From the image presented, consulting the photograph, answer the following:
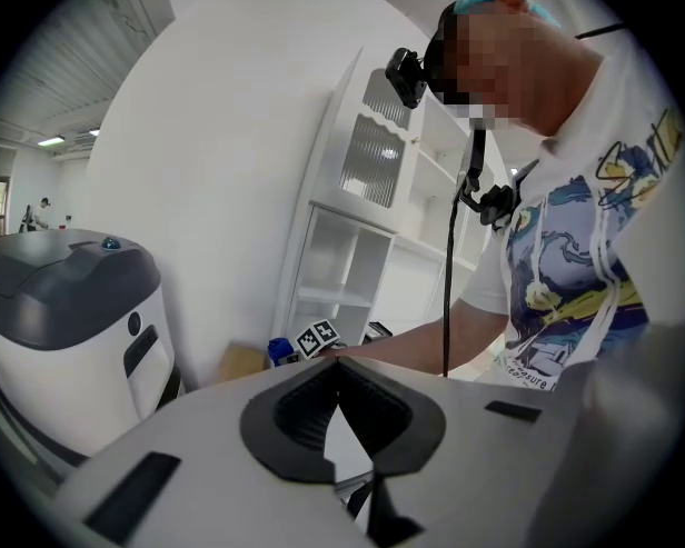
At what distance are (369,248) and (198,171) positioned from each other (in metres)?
0.724

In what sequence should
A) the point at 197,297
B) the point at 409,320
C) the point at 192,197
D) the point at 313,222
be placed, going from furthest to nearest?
the point at 409,320, the point at 197,297, the point at 192,197, the point at 313,222

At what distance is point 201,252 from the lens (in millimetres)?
525

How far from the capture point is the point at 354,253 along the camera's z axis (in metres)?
0.719

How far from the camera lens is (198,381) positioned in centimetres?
60.4

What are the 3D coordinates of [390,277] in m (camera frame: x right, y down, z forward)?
(0.259, 0.018, 0.883)

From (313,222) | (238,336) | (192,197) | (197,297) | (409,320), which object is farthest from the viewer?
(409,320)

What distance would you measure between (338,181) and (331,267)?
1.319 ft

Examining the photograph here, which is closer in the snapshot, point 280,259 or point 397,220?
point 397,220

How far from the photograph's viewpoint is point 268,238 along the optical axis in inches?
23.86

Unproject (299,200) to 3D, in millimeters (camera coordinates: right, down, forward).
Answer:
(-149, -258, 550)

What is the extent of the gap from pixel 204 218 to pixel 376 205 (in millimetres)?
614

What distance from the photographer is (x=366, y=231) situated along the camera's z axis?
552 millimetres

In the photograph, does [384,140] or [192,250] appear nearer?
[384,140]

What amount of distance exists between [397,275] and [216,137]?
1052mm

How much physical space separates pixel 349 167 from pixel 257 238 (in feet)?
1.373

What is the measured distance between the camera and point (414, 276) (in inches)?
37.60

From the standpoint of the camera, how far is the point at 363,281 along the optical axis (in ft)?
2.079

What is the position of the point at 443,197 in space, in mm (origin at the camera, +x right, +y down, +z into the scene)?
(528, -402, 766)

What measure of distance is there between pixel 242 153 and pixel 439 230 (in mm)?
948

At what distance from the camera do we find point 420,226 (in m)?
0.871

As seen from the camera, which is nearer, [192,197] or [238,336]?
[192,197]

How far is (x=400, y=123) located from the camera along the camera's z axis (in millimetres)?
423
